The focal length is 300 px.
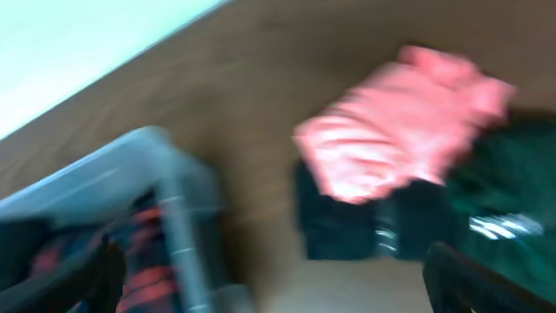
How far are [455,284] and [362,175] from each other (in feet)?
0.84

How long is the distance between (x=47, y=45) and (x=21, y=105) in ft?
0.53

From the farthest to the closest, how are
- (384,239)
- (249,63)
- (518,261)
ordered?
(249,63) > (384,239) > (518,261)

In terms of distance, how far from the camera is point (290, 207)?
0.39m

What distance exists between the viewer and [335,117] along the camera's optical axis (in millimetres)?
358

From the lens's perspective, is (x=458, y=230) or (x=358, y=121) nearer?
(x=458, y=230)

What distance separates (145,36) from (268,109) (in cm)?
26.0

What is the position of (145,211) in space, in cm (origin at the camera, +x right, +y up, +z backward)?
(-13.7, -5.6, -30.9)

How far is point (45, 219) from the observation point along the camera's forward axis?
41.3 cm

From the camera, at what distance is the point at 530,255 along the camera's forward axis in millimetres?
263

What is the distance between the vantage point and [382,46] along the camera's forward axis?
0.40 m

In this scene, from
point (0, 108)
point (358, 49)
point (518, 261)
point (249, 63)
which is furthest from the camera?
point (0, 108)

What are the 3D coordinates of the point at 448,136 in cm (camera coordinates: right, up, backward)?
(18.2, 2.2, -32.0)

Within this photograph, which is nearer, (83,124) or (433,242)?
(433,242)

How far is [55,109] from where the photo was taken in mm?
562

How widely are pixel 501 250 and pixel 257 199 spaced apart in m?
0.27

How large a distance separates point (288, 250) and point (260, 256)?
39mm

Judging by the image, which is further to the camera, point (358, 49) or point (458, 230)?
point (358, 49)

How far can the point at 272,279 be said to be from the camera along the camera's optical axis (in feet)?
1.26

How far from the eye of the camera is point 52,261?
347 millimetres

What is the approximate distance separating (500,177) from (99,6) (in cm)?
53.9

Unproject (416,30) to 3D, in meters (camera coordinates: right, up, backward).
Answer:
(0.180, 0.164, -0.390)

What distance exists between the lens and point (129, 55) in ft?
1.72
